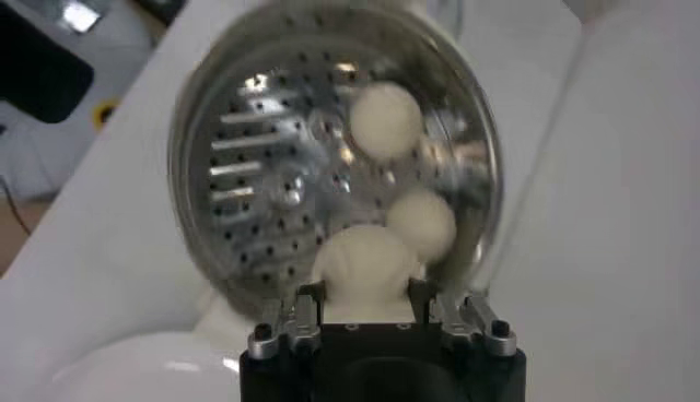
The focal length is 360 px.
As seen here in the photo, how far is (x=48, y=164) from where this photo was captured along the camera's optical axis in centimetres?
83.6

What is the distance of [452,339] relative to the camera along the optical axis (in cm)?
14.8

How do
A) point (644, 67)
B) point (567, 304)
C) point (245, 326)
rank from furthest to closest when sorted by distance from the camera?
point (644, 67) → point (567, 304) → point (245, 326)

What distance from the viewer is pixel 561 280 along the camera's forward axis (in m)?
0.503

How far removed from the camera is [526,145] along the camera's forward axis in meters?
0.637

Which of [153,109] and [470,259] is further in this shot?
[153,109]

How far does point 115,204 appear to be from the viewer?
0.430 m

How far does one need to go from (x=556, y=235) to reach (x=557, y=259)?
0.041 m

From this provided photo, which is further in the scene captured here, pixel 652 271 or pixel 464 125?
pixel 652 271

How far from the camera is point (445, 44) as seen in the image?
0.328 m

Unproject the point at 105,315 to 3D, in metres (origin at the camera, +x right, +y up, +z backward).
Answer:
(-0.292, -0.127, -0.421)

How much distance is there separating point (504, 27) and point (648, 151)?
1.043ft

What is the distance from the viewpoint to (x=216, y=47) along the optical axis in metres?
0.268

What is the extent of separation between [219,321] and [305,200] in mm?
136

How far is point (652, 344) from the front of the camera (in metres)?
0.378

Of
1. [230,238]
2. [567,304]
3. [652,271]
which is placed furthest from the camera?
[567,304]

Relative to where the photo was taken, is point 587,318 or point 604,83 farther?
point 604,83

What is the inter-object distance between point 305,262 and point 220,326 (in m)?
0.099

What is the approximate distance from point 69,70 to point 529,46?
3.236 ft

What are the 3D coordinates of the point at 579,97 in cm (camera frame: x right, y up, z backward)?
(40.9, 19.9, -64.6)

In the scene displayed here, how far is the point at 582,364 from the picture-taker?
42.7cm

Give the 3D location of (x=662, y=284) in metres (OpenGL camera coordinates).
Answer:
(0.343, -0.085, -0.395)

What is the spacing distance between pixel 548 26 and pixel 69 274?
855mm
